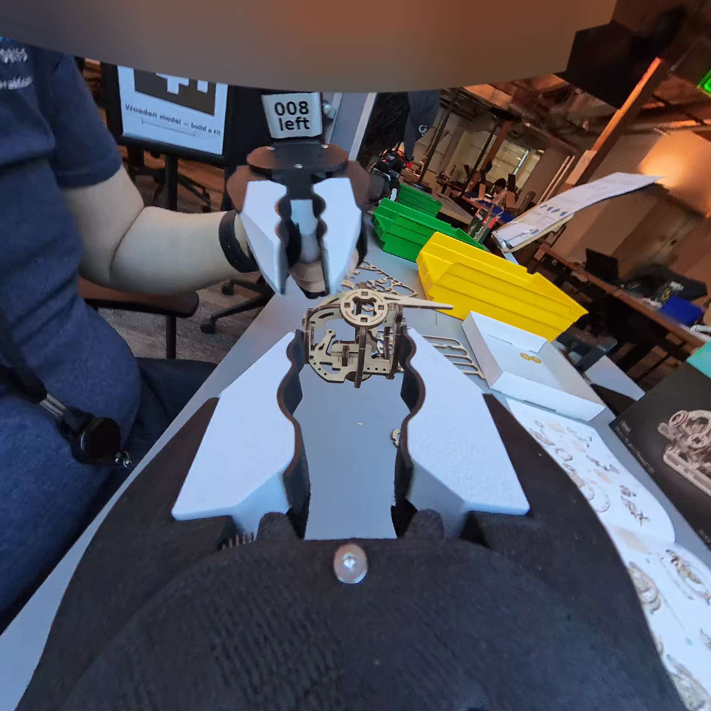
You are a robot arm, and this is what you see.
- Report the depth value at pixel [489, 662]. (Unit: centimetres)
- 4 cm
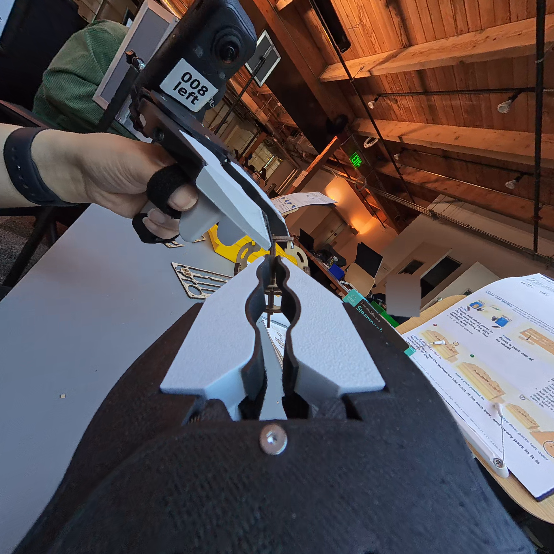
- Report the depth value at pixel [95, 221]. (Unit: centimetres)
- 36 cm
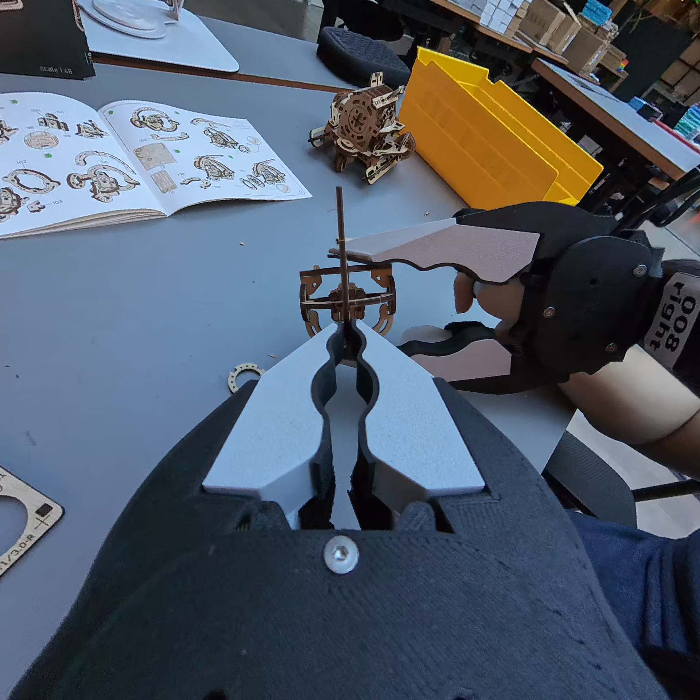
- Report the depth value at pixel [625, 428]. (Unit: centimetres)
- 29 cm
